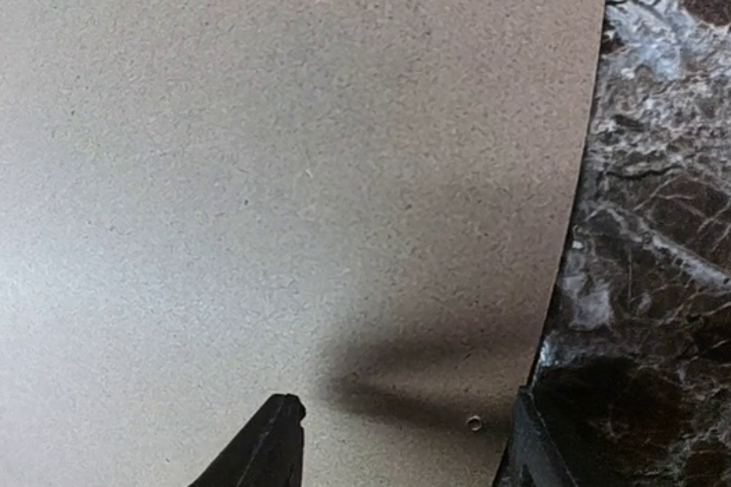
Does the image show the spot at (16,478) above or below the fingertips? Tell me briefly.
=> The spot at (16,478) appears below the fingertips in the image.
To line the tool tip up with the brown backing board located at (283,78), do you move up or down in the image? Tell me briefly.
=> Up from the camera's view.
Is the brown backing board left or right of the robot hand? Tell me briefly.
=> For the brown backing board, it's left.
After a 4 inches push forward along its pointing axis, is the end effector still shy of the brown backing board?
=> No.
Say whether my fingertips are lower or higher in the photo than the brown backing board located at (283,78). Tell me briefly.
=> The fingertips are lower in the photo.
